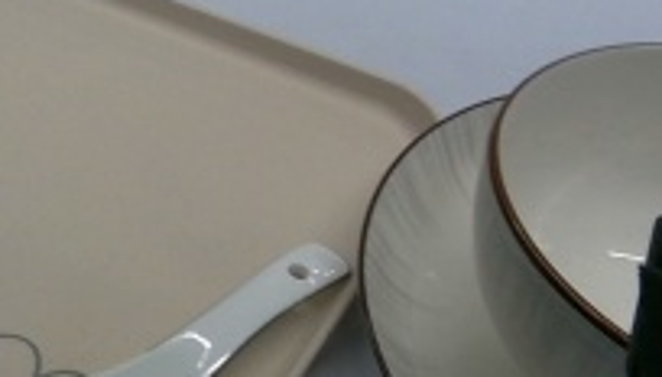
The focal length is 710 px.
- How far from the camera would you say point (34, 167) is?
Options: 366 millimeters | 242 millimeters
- 242 millimeters
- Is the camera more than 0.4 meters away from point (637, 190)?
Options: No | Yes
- No
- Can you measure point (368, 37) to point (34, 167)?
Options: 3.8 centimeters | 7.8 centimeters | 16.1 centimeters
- 16.1 centimeters
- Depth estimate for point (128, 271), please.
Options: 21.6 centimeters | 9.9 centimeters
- 21.6 centimeters
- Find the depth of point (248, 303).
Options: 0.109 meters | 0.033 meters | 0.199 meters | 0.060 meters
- 0.199 meters
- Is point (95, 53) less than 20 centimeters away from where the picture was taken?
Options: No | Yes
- No
